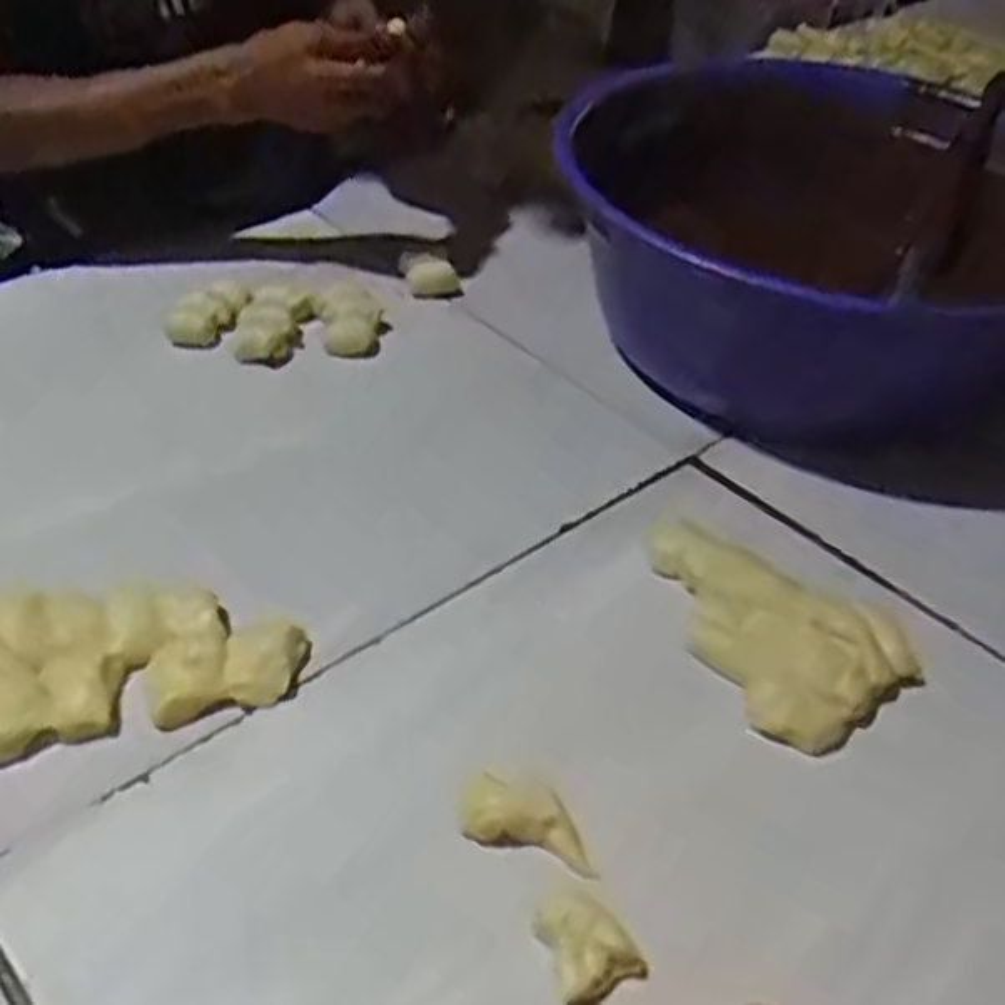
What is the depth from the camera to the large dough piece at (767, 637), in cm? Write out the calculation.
Edges: (647, 552), (922, 682)
Physical span across the line of sight ≈ 17.4 cm
Span in pixels = √((922 − 647)² + (682 − 552)²) = 304 px
Focal length ≈ 1060 px
Depth = focal length × physical span ÷ span in pixels = 1060 × 17.4 ÷ 304 = 60.7 cm
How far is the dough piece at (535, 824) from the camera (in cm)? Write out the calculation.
Edges: (459, 830), (597, 873)
Physical span across the line of sight ≈ 6.7 cm
Span in pixels = √((597 − 459)² + (873 − 830)²) = 145 px
Depth = focal length × physical span ÷ span in pixels = 1060 × 6.7 ÷ 145 = 49.0 cm
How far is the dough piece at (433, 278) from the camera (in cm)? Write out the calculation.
Edges: (405, 278), (459, 278)
Physical span across the line of sight ≈ 4.4 cm
Span in pixels = 459 − 405 = 54 px
Depth = focal length × physical span ÷ span in pixels = 1060 × 4.4 ÷ 54 = 86.4 cm
